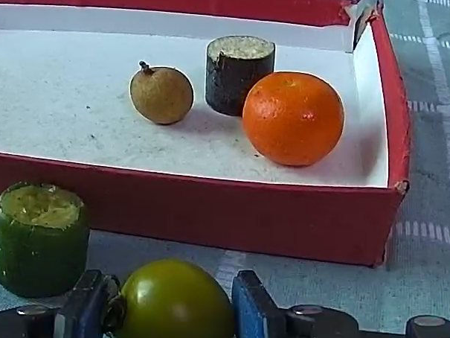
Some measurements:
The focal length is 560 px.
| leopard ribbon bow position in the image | Not in this picture. |
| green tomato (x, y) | x=173, y=318 |
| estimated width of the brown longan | 0.031 m. |
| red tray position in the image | x=64, y=176 |
